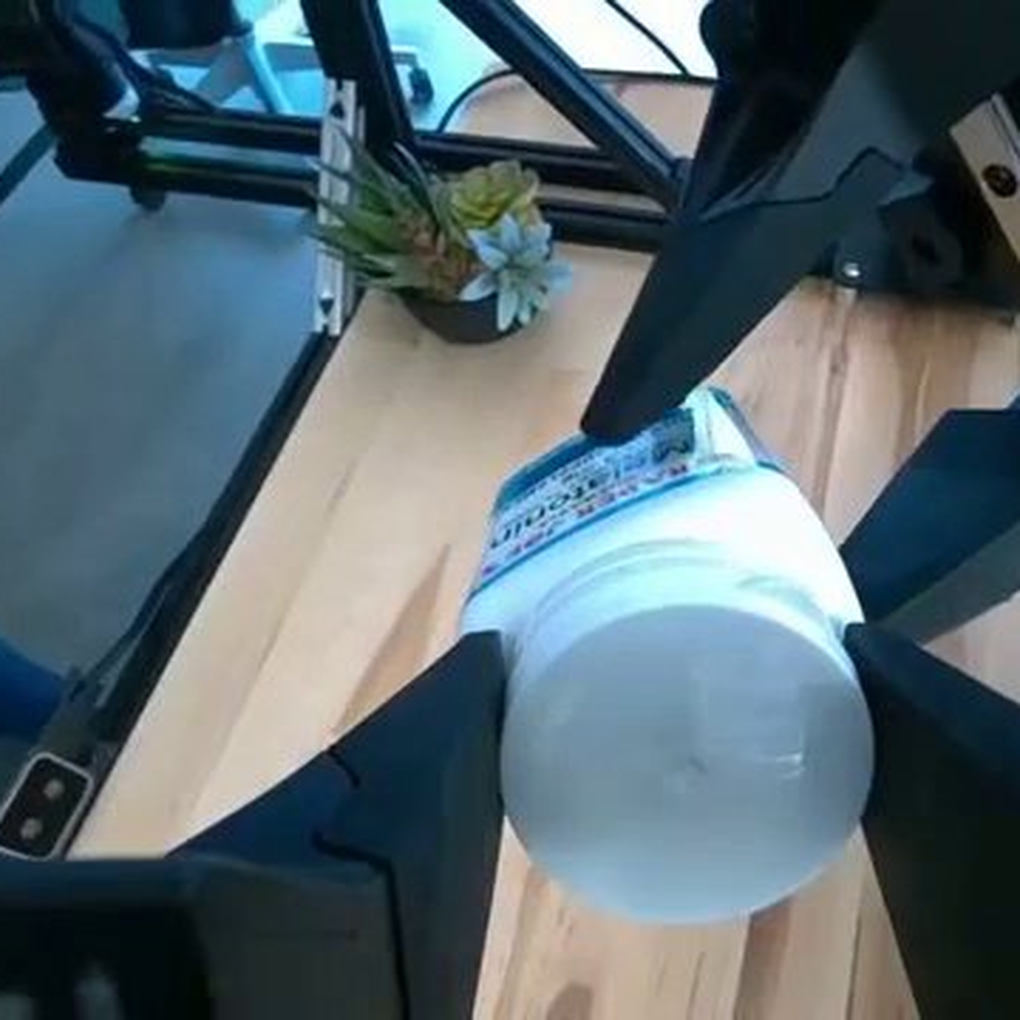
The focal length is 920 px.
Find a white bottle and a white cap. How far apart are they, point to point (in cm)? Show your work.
White bottle: pixel (664, 593), depth ≈ 9.3 cm
White cap: pixel (689, 735), depth ≈ 9.4 cm
Difference in the image plane ≈ 1.5 cm
Depth difference = 9.4 − 9.3 = 0.1 cm
Straight-line distance = √(difference in the image plane² + depth difference²) = √(1.5² + 0.1²) = 1.5 cm
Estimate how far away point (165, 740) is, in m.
0.46
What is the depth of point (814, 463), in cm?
51.3
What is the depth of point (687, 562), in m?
0.10
